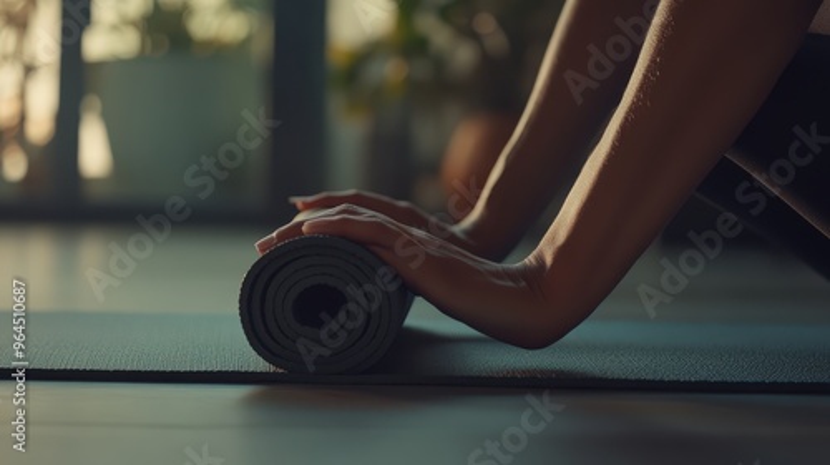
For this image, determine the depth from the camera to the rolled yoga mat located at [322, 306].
1.28 m
